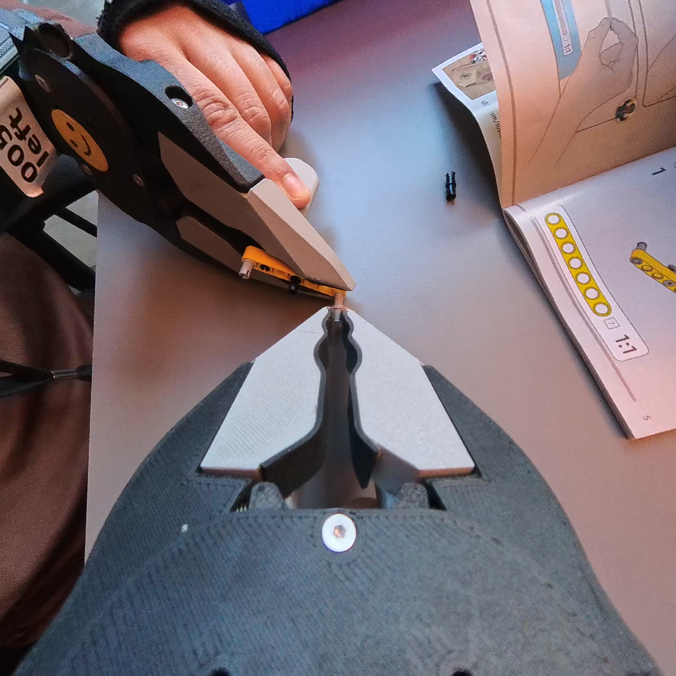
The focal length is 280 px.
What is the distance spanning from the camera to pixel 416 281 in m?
0.156

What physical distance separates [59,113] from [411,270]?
0.577 feet

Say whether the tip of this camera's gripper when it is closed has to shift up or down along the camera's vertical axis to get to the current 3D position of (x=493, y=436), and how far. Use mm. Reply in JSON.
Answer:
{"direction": "down", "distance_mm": 39}

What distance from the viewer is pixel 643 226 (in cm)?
13.3

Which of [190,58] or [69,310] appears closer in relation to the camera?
[190,58]

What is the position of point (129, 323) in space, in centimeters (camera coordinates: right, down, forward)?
(-14.1, -1.0, 19.2)

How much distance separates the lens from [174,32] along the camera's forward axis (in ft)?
0.402

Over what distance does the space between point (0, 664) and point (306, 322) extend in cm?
49.9

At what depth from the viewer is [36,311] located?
0.779 ft

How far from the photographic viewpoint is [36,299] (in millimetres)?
242

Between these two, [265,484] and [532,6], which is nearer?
[265,484]

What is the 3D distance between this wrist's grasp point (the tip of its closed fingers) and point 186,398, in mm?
103

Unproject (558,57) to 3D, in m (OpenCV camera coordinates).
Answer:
(0.095, -0.122, 0.123)

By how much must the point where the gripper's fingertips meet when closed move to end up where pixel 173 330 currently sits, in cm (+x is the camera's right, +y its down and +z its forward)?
(-10.5, 0.9, 2.9)

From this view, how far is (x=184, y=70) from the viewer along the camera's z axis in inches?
4.69

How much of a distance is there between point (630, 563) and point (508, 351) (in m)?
0.089

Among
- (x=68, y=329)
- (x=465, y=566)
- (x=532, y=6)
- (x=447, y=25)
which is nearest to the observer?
(x=465, y=566)

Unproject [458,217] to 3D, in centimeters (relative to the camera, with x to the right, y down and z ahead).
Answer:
(6.8, -6.8, 16.0)

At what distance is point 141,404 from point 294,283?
0.122 m

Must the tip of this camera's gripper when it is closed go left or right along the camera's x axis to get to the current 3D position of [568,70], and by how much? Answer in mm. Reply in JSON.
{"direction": "right", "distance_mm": 101}

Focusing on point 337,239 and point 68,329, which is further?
point 68,329

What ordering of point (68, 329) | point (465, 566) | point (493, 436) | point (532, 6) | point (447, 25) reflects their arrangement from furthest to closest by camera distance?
point (68, 329) → point (447, 25) → point (532, 6) → point (493, 436) → point (465, 566)

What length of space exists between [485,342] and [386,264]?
2.64 inches

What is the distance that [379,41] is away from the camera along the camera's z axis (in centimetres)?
21.0

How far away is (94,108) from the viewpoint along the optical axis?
0.112m

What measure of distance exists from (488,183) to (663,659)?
21.1 cm

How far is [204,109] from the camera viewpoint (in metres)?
0.119
